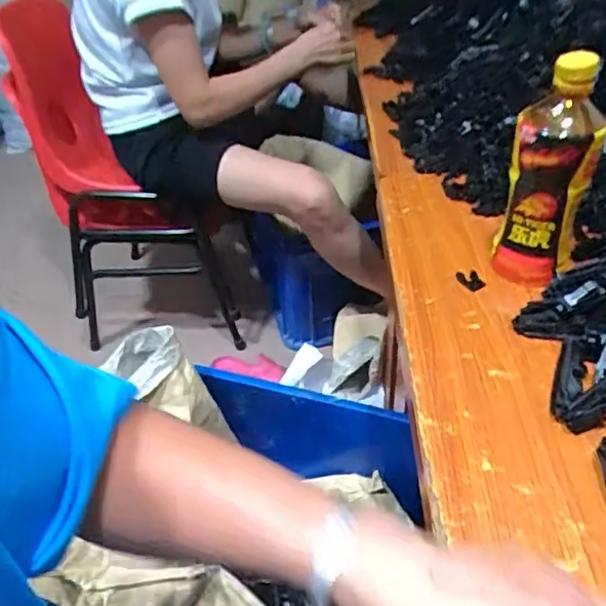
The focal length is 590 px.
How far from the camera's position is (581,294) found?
0.496m

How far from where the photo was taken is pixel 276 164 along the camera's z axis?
101.0 cm

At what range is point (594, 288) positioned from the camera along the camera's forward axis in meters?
0.498

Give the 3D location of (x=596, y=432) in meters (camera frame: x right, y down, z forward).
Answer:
(0.213, 0.094, 0.424)

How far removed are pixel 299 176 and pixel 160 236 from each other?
34.4 centimetres

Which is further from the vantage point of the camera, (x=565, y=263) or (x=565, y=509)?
(x=565, y=263)

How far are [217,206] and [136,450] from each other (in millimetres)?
813

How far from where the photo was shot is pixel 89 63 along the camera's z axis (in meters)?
1.165

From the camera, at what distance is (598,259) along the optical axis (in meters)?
0.560

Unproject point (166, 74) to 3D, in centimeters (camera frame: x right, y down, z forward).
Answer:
(-27.1, -45.4, 118.3)

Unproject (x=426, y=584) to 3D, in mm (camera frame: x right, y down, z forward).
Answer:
(56, 127, 264)

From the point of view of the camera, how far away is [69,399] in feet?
0.992

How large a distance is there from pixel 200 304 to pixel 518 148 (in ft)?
3.525

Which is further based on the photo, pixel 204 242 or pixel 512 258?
pixel 204 242

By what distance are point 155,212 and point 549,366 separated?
0.874 metres

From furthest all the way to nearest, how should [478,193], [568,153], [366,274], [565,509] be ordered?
1. [366,274]
2. [478,193]
3. [568,153]
4. [565,509]

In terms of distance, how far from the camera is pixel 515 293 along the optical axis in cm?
55.0

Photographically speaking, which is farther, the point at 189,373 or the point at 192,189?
the point at 192,189

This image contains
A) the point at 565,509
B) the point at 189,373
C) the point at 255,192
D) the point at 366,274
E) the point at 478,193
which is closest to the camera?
the point at 565,509

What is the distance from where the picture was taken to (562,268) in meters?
0.554

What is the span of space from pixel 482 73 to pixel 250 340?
0.811 m

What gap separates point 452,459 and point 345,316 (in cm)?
83.7

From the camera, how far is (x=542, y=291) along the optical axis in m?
0.537
